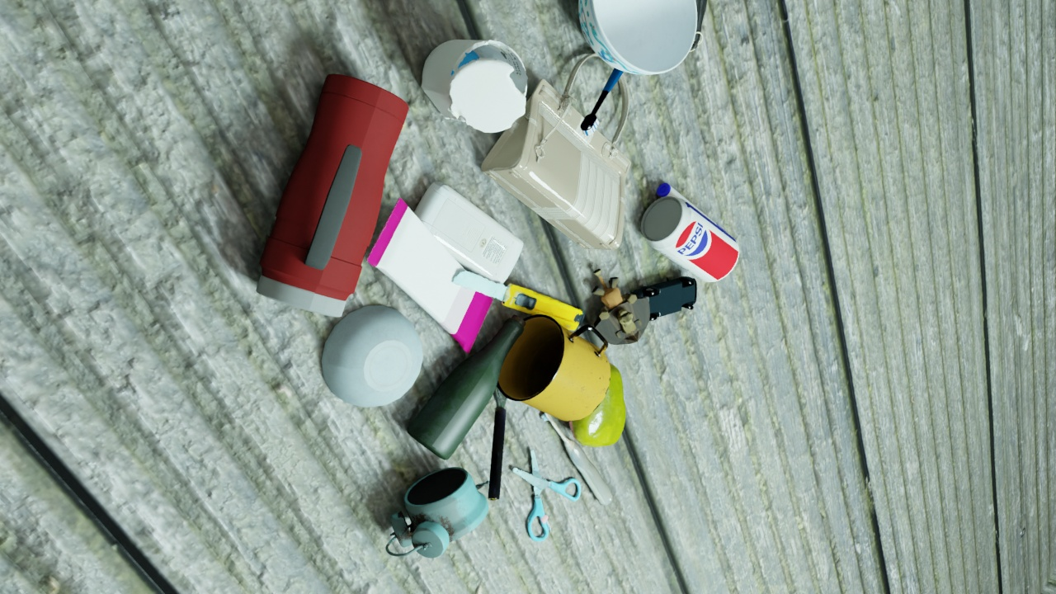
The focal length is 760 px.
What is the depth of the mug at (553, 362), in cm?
85.6
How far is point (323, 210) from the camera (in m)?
0.62
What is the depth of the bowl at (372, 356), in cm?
75.7
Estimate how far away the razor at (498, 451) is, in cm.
83.8
